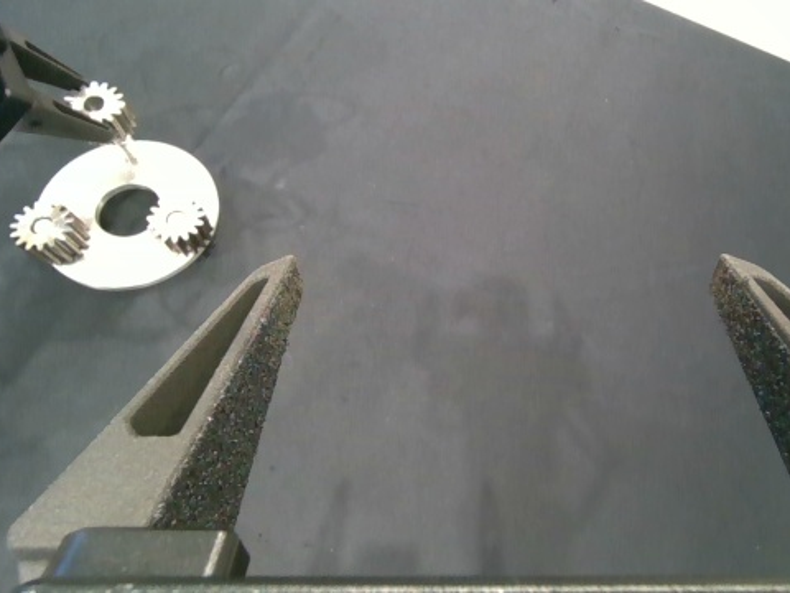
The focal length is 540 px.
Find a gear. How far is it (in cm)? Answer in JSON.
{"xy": [48, 231], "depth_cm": 39.9}
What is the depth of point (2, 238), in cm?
42.7
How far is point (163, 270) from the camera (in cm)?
42.5
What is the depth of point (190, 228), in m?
0.401
